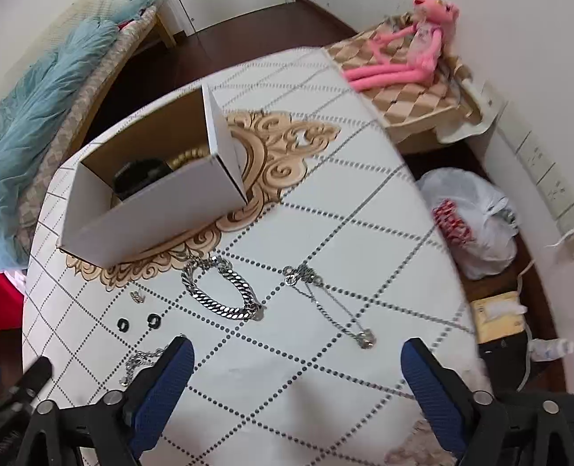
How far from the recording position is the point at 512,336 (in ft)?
1.381

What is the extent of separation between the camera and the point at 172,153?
0.294m

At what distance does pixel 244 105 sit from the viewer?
0.318 meters

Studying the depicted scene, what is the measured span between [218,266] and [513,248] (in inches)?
25.52

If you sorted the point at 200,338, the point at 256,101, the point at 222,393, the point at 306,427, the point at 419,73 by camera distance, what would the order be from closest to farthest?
1. the point at 306,427
2. the point at 222,393
3. the point at 200,338
4. the point at 256,101
5. the point at 419,73

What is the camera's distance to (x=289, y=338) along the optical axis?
186 millimetres

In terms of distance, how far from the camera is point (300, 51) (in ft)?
1.188

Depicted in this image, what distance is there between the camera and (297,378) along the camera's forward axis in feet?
0.564

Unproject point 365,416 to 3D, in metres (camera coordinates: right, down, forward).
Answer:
(0.053, 0.124, 0.149)

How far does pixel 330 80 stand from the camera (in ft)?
1.011

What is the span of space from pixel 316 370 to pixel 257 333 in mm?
51

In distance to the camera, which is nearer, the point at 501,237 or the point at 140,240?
the point at 140,240

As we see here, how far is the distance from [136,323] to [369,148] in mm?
275

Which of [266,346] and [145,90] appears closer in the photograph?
[266,346]

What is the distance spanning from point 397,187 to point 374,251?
0.064 meters

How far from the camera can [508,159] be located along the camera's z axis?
487 mm

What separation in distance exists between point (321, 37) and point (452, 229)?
4.445ft

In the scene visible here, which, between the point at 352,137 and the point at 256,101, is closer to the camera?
the point at 352,137

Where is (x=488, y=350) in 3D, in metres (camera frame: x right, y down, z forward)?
(0.438, 0.240, 0.430)

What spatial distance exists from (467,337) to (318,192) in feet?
0.558

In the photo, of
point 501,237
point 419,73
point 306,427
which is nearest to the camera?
point 306,427

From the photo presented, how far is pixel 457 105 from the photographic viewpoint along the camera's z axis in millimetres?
544

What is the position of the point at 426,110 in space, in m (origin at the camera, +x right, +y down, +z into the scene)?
(0.323, -0.300, 0.541)
